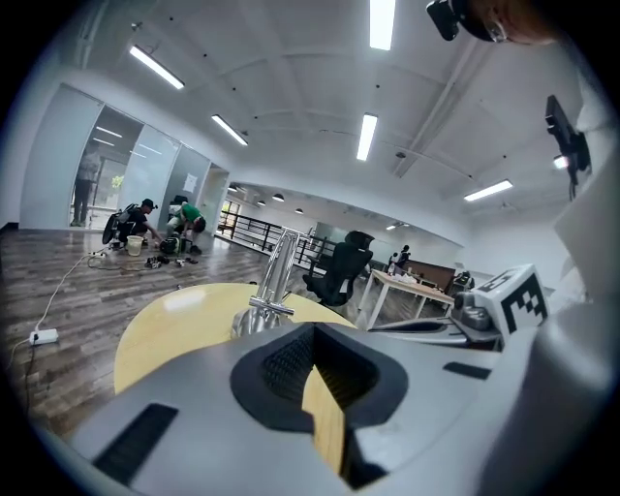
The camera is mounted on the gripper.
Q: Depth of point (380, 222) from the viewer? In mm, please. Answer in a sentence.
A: The estimated depth of point (380, 222) from the camera is 5245 millimeters.
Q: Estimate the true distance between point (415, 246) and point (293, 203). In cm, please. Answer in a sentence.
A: The real-world distance between point (415, 246) and point (293, 203) is approximately 519.1 centimeters.
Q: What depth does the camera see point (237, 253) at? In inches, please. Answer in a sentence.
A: Measured from the camera, point (237, 253) is 144.9 inches away.
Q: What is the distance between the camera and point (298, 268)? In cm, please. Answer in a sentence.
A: From where the picture was taken, point (298, 268) is about 407.7 centimeters away.
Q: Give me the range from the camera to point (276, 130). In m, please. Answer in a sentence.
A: Relative to the camera, point (276, 130) sits at a depth of 3.550 meters.
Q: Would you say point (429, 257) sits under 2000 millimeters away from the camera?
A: No.
